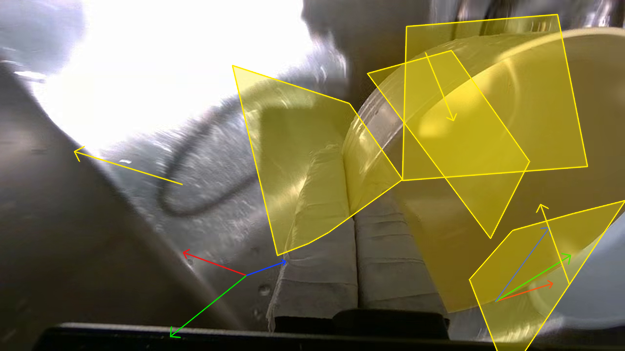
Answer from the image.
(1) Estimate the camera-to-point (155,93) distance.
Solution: ~6.9 inches
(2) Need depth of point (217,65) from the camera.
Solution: ~6.7 inches
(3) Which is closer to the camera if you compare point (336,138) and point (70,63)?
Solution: Point (70,63)
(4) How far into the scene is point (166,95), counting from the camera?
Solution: ~6.9 inches
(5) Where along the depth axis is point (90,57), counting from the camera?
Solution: ~6.5 inches
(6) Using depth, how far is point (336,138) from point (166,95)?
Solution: ~4.2 inches
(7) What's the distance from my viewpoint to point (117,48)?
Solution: ~6.5 inches
